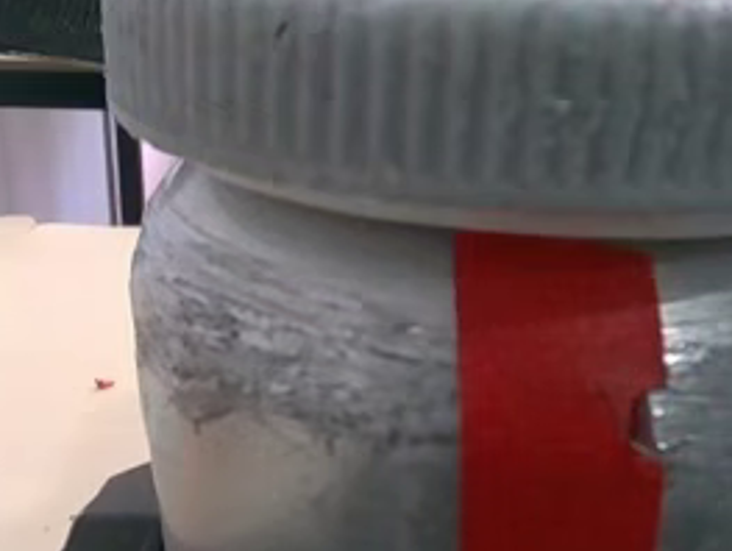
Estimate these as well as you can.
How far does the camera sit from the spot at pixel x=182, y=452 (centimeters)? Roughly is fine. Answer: 6
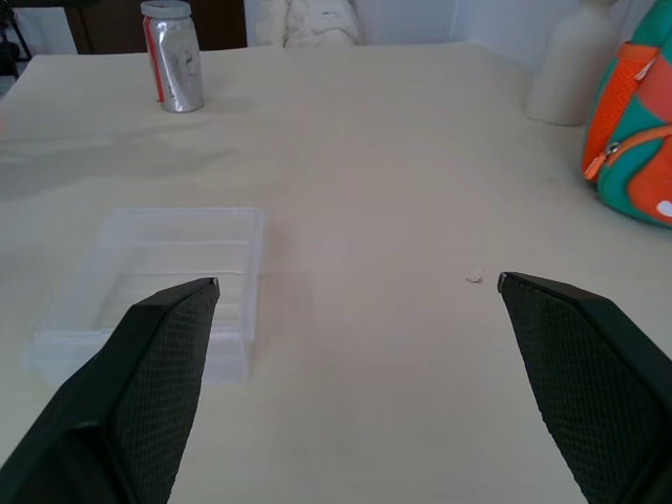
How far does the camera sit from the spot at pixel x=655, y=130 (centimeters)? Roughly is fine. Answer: 32
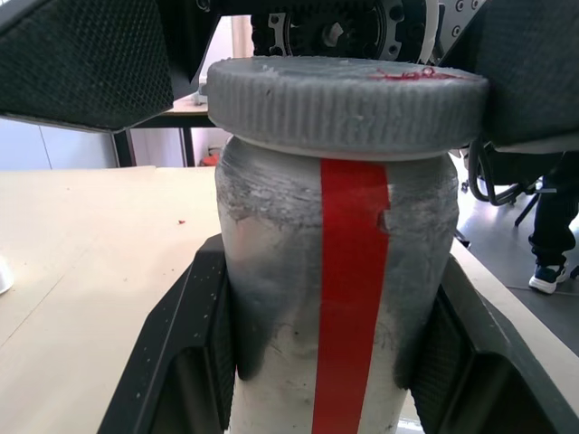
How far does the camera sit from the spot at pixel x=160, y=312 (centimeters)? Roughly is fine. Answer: 6
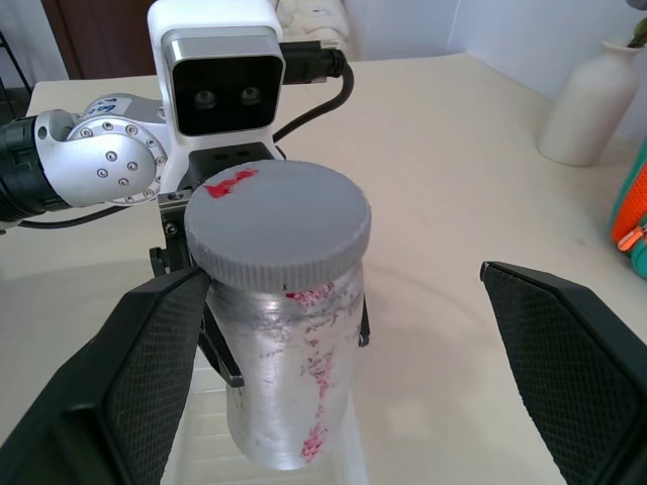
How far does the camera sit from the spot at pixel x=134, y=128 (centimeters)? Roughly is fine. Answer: 22
